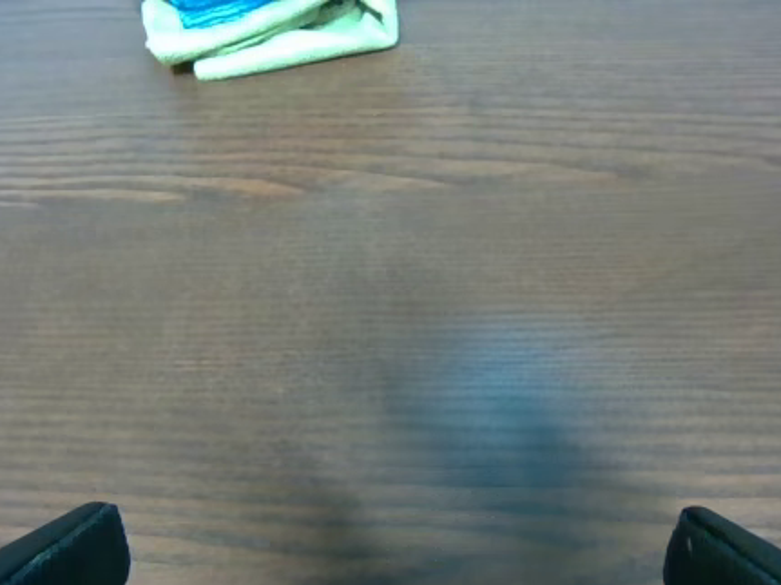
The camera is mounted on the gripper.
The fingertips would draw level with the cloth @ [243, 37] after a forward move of 0.319 meters.
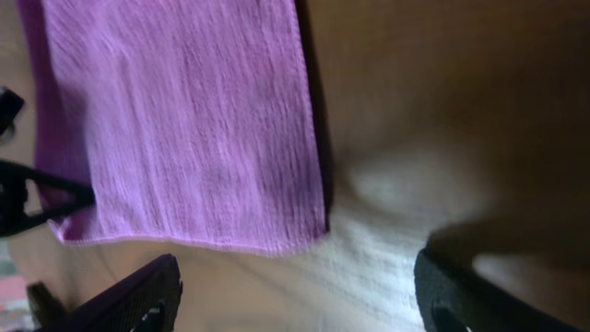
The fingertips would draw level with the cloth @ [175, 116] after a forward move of 0.091 meters.
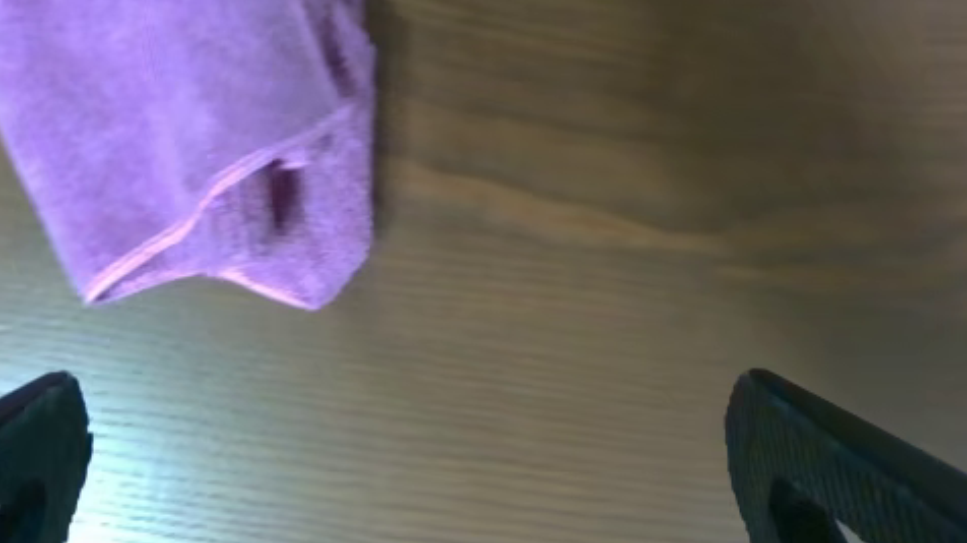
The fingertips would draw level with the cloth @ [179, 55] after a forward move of 0.155 meters.
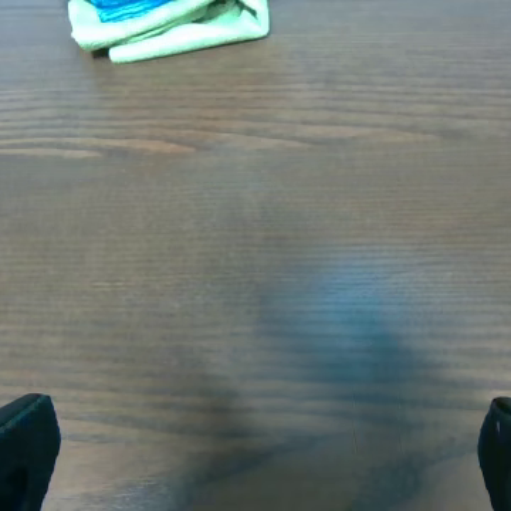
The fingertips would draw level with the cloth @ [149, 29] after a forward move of 0.320 meters.
